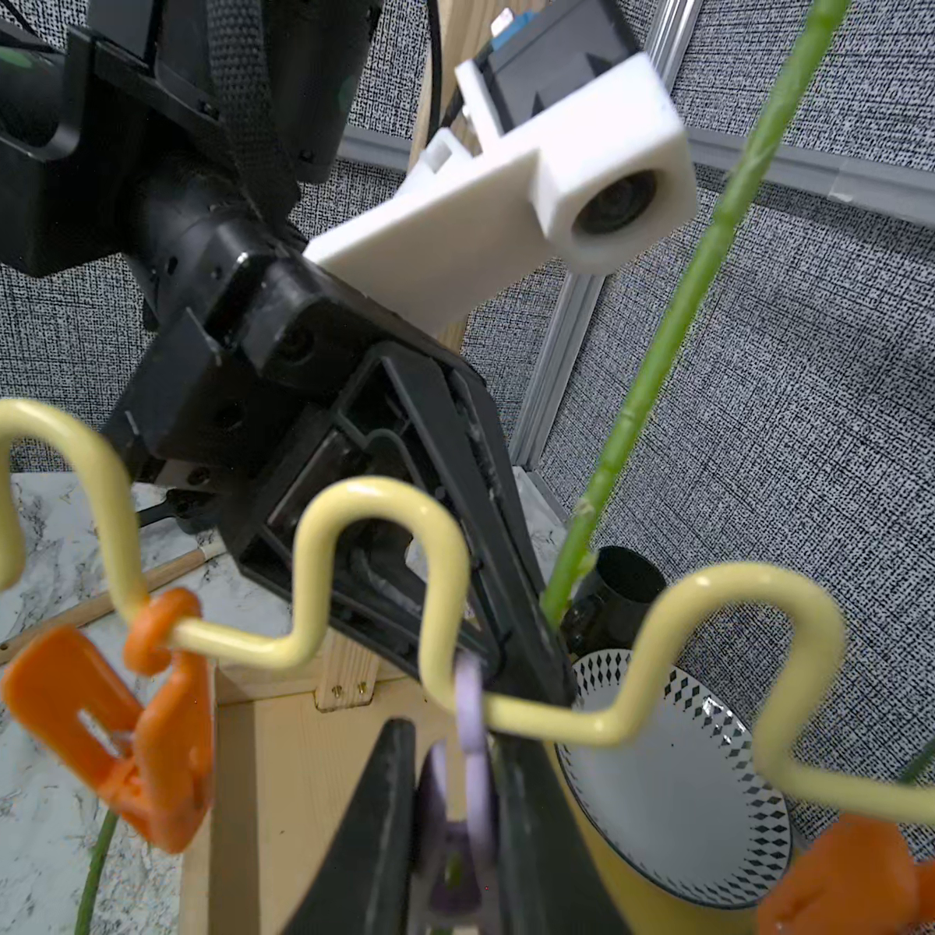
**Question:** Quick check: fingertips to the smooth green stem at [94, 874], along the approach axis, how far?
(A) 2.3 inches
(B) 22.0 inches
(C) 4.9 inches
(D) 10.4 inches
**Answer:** C

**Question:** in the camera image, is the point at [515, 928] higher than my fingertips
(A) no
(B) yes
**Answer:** A

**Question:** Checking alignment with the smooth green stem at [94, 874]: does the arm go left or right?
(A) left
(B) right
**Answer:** A

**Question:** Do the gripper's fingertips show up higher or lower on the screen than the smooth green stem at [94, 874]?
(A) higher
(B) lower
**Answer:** A

